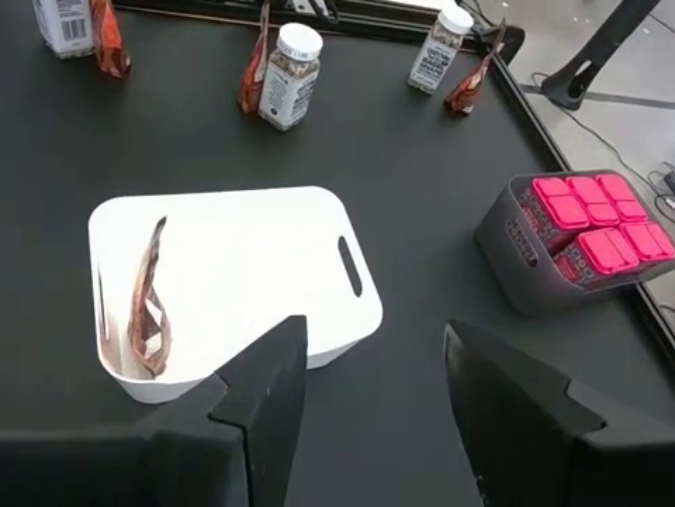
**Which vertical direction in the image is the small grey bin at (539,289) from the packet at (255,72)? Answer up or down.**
Down.

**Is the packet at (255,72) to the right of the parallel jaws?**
No.

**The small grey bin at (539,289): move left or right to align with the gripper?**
Left.

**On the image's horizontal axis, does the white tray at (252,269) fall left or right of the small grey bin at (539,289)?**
Left.

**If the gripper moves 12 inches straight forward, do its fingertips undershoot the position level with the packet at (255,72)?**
Yes.

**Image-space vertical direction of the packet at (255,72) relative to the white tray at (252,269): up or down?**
Up.

